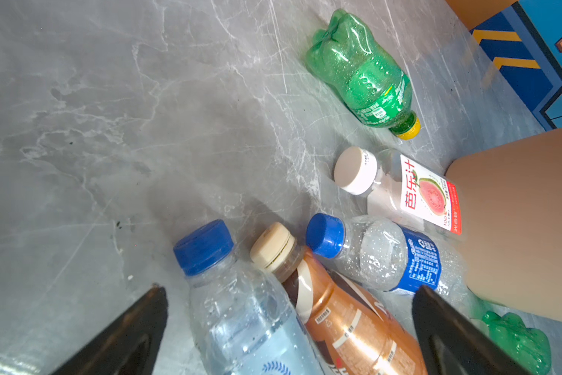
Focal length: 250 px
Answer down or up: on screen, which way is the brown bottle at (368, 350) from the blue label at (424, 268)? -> down
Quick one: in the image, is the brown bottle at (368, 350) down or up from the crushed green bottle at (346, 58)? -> down
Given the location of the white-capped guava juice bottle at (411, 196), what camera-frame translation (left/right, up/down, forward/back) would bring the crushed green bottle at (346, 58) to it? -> 0.063 m right, 0.115 m down and 0.011 m forward
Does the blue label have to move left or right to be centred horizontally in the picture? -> left
